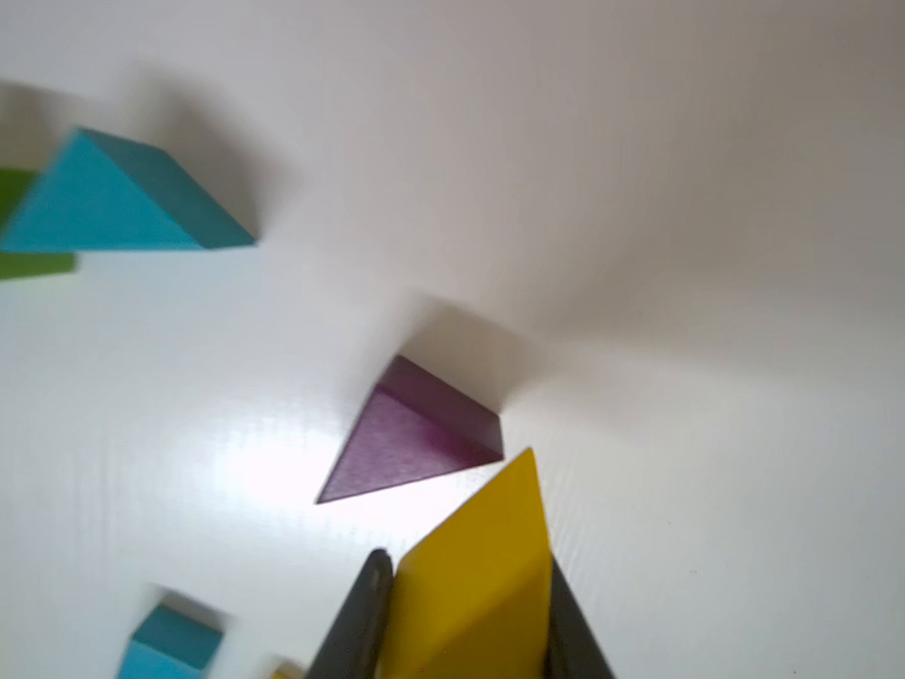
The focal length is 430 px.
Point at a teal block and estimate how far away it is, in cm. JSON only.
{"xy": [115, 195], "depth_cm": 10.8}
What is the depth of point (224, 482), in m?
0.15
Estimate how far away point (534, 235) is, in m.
0.13
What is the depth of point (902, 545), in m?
0.15
